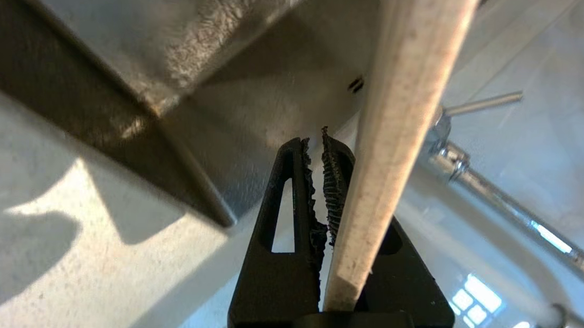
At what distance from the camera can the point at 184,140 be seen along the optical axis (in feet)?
1.446

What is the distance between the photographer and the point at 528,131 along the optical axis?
1.533 feet

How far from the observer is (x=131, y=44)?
1.241ft

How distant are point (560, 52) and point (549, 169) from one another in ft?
0.646

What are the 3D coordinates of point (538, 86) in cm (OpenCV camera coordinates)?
(35.5, -11.1, 49.1)

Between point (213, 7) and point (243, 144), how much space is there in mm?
174

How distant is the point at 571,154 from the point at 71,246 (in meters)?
0.563

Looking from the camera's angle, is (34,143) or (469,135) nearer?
(34,143)

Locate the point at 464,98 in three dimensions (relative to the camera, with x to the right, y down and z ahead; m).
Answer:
(0.252, -0.097, 0.501)

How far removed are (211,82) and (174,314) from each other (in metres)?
0.303

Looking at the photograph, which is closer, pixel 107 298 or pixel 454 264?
pixel 107 298

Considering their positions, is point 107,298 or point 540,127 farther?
point 540,127

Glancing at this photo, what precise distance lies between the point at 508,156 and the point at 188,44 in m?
0.444

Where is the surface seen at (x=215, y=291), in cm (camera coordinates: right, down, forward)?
(-10.2, 16.8, 44.6)

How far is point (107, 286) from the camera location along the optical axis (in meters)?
0.273

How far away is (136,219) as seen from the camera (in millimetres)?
242

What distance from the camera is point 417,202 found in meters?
0.456

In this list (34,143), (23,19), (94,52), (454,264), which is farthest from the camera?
(454,264)

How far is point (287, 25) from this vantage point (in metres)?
0.480

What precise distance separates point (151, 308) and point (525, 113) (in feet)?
1.767

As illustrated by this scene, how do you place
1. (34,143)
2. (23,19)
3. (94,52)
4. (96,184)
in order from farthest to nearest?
(94,52) > (23,19) > (96,184) > (34,143)

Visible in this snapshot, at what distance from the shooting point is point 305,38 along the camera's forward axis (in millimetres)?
469

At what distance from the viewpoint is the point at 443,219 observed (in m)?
0.444
